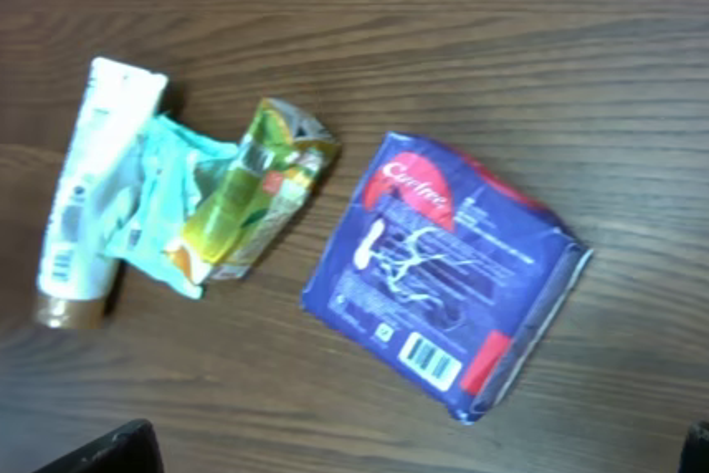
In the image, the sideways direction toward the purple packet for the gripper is right.
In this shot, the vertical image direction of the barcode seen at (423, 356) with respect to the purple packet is down.
